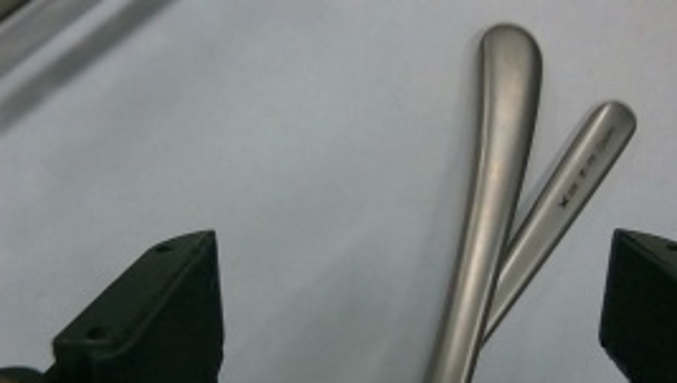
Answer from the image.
the depth at point 199,168 (centimeters)? about 15.4 cm
How far would I have to move to get from point 224,232 to point 556,13 in a straight line (centimeters)? about 11.7 cm
What's the depth of point 285,62 in this frame (centimeters)? about 16.1 cm
What is the distance between the camera and point 356,287 (centimeters)? about 14.8 cm
Need depth of point 224,232 from the camera. Give it in centimeters. about 15.1 cm
How much distance separates the camera from point 574,323 (centimeters)? about 14.6 cm
